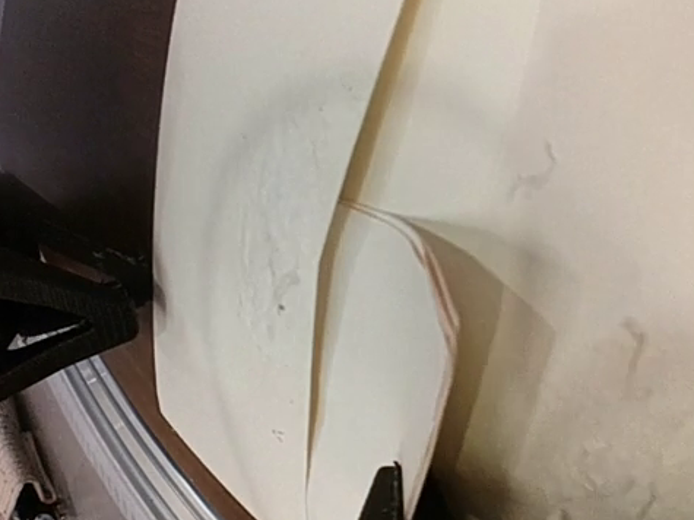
depth of the spot at pixel (383, 89): 9.0 centimetres
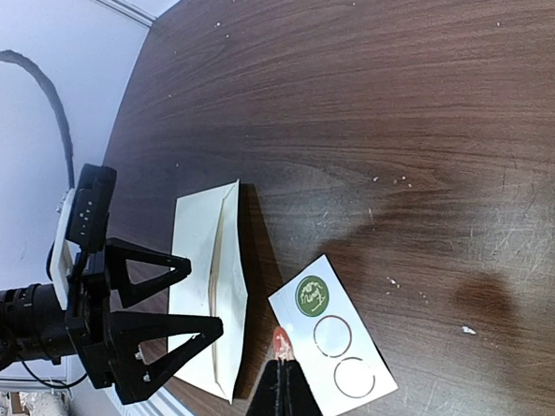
depth of the spot at pixel (292, 341): 24.2 centimetres
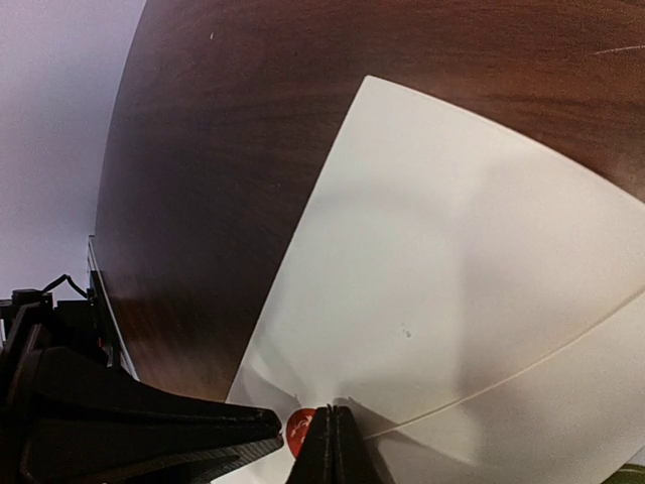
depth of the spot at pixel (339, 301): 10.0 centimetres
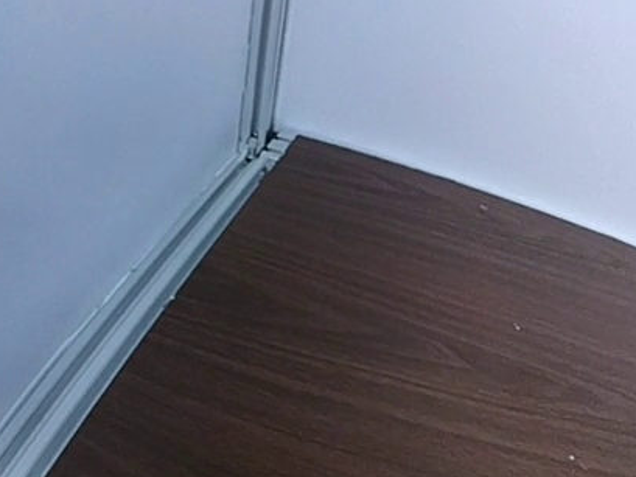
depth of the spot at pixel (506, 386): 32.1 centimetres
